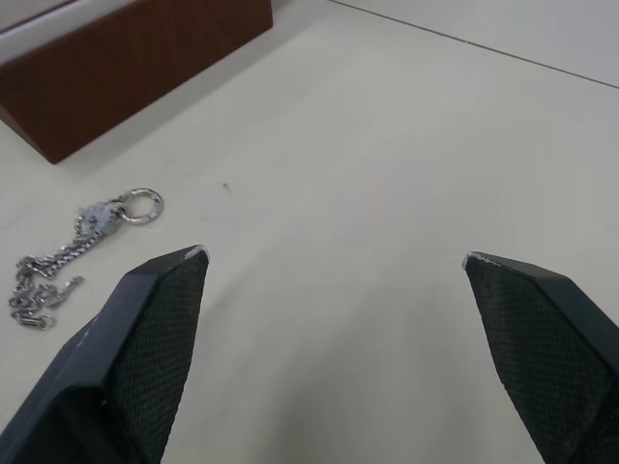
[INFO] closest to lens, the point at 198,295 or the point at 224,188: the point at 198,295
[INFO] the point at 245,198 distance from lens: 18.4 centimetres
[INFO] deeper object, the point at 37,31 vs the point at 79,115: the point at 79,115
